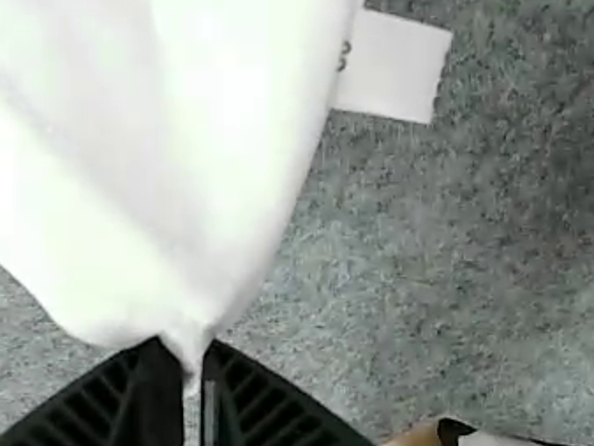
the shirt at (83,46) z-depth: 0.150 m.
pixel (27,90) vs the table at (593,205) closest: Pixel (27,90).
pixel (432,90)/pixel (16,150) closer to camera: Pixel (16,150).
